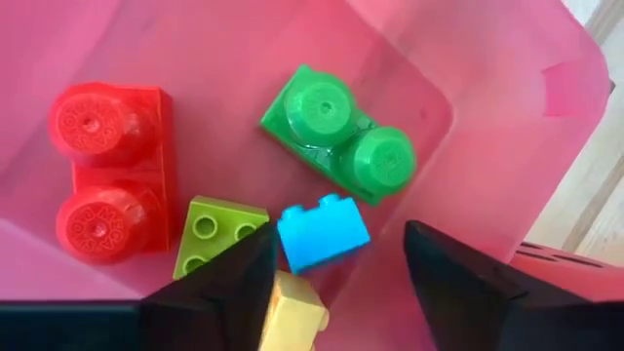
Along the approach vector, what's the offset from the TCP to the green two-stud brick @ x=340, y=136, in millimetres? In the pointing direction, the distance still to close between the jaws and the green two-stud brick @ x=340, y=136 is 18 millimetres.
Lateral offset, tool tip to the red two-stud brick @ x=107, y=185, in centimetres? The TCP must translate sideways to align with the red two-stud brick @ x=107, y=185, by 7.8 centimetres to the left.
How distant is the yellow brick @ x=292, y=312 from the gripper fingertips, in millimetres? The separation between the fingertips and the yellow brick @ x=292, y=312 measures 40 millimetres.
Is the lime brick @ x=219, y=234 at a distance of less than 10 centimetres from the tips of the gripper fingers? yes
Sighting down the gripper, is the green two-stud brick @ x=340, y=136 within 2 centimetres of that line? no
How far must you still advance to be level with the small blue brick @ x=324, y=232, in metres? The remaining forward travel before the fingers are even with the small blue brick @ x=324, y=232 is 0.014 metres.
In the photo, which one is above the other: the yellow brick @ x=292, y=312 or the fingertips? The fingertips appear above the yellow brick @ x=292, y=312 in the photo.
